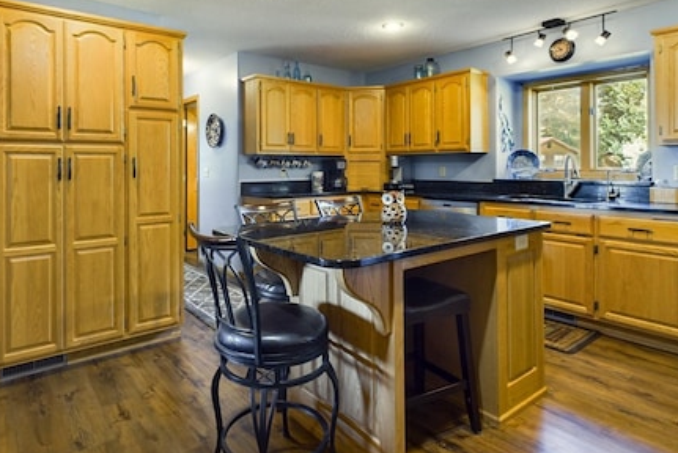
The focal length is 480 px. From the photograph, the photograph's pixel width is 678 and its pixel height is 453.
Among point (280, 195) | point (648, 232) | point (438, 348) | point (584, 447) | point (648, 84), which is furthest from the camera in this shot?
point (280, 195)

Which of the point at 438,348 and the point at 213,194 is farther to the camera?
the point at 213,194

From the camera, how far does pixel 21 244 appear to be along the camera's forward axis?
8.92 feet

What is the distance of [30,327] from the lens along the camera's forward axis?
9.11ft

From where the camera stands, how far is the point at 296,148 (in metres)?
5.02

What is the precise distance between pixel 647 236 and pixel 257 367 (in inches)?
108

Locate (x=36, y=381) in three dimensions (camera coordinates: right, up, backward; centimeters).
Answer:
(-173, -88, -276)

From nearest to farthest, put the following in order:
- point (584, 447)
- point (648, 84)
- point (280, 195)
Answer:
point (584, 447)
point (648, 84)
point (280, 195)

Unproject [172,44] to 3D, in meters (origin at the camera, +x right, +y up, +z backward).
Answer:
(-1.13, 1.23, -3.20)

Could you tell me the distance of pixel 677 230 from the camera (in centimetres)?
302

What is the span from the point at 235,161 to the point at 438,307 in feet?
11.6

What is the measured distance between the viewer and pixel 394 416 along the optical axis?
5.91ft

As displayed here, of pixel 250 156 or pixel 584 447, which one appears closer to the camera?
pixel 584 447

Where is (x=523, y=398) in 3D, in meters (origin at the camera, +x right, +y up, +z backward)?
(0.90, -0.84, -2.41)

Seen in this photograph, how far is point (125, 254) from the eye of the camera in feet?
10.1

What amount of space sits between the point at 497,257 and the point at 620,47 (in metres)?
2.69

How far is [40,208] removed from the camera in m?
2.76

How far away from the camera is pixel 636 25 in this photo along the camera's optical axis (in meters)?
3.70

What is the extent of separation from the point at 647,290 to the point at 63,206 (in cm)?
370

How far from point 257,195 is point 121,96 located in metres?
2.12

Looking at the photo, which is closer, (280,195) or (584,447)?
(584,447)

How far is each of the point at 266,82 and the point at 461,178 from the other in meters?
2.27

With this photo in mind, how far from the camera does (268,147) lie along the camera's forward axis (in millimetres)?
4810
